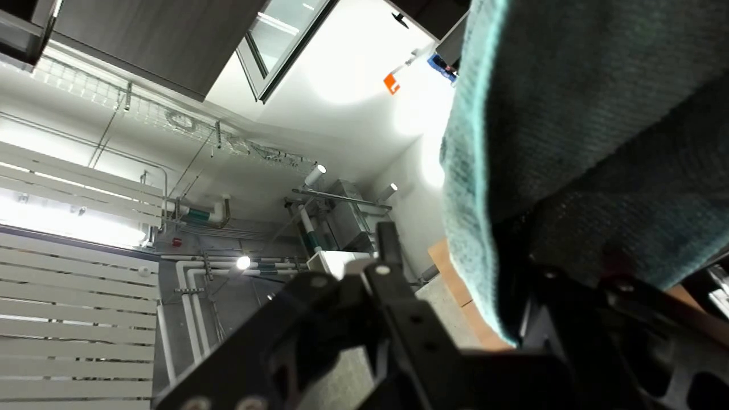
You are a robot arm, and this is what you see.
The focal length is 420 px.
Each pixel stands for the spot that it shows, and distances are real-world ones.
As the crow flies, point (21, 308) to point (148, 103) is 2.20 metres.
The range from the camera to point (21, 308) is 2.79 metres.
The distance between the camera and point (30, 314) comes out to 2.80 metres.
